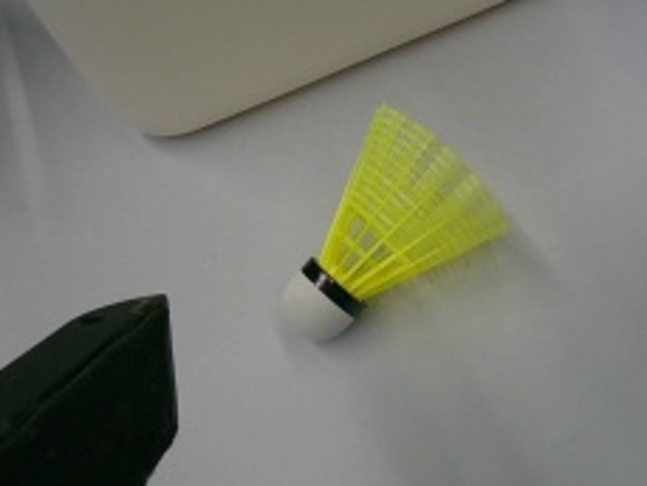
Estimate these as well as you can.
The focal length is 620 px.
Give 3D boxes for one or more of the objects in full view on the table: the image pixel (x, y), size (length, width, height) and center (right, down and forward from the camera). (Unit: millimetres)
yellow shuttlecock: [411, 204]; [69, 49, 57]; [22, 6, 210] mm

